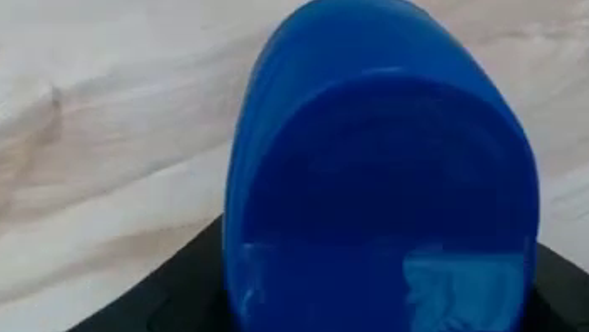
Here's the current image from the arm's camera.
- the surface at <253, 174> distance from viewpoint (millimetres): 71
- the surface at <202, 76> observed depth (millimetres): 155
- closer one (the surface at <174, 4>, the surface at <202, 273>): surface at <202, 273>
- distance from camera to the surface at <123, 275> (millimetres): 159
